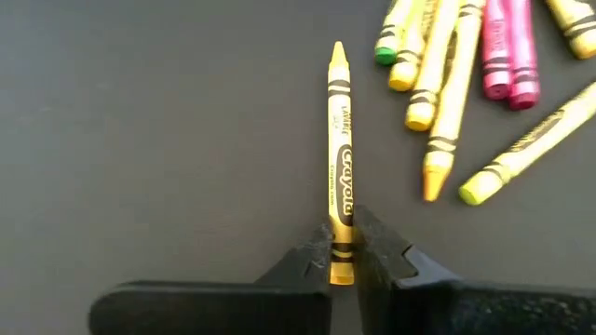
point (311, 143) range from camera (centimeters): 11.6
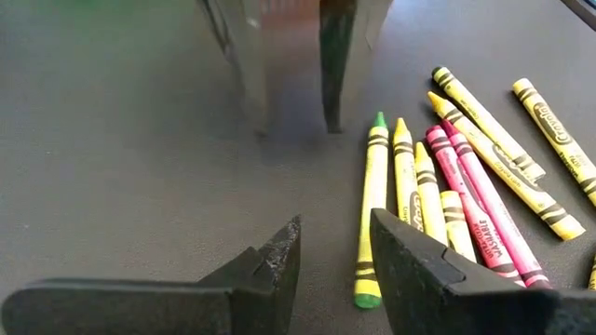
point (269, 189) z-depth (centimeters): 12.9
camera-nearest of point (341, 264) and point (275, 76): point (341, 264)
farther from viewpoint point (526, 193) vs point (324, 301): point (526, 193)
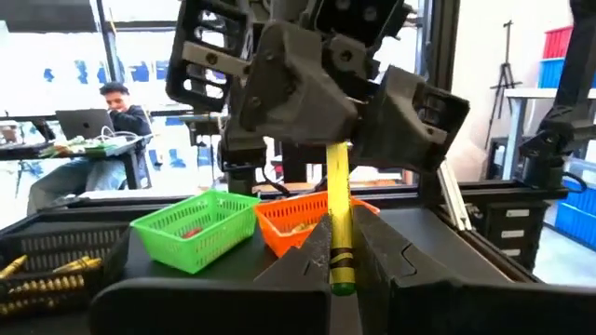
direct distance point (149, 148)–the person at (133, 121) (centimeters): 21.7
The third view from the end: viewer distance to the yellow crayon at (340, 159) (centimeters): 10.7
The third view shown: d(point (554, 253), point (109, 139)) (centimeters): 284.2
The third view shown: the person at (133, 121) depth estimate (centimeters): 212.0
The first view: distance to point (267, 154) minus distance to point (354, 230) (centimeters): 2.0
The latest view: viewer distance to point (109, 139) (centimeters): 184.0
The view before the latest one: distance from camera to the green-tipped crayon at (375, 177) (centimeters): 12.9
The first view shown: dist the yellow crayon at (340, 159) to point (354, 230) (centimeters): 2.6
